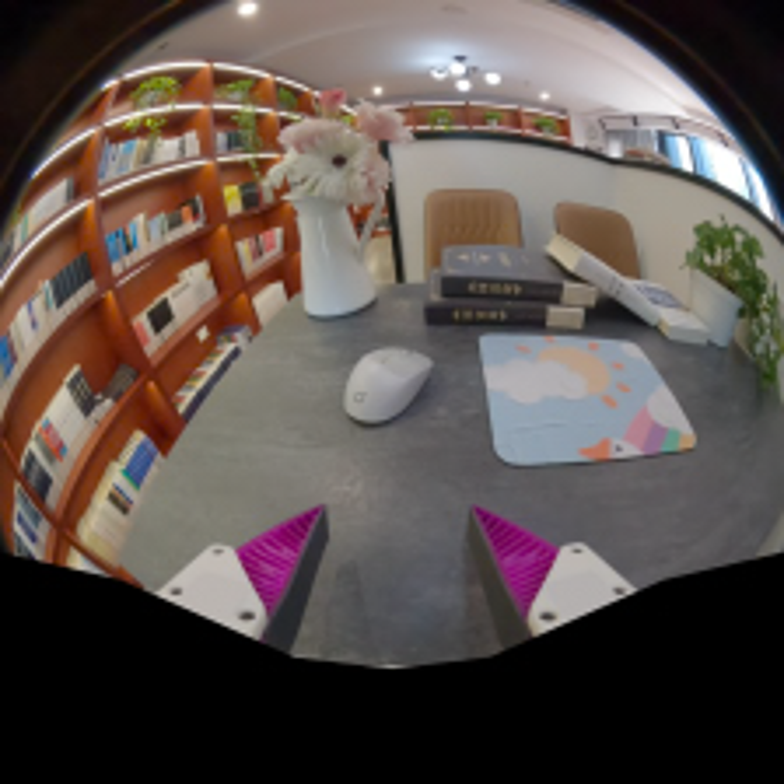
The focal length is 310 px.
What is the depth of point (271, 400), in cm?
33.5
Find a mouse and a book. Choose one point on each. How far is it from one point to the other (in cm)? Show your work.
Mouse: pixel (386, 383), depth ≈ 28.7 cm
Book: pixel (467, 271), depth ≈ 40.1 cm
Offset across the image ≈ 19.6 cm
Depth offset = 40.1 - 28.7 = 11.4 cm
Distance = sqrt(offset across the image^2 + depth offset^2) = sqrt(19.6^2 + 11.4^2) = 22.7 cm
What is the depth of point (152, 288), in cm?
115.4
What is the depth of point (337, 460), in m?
0.260
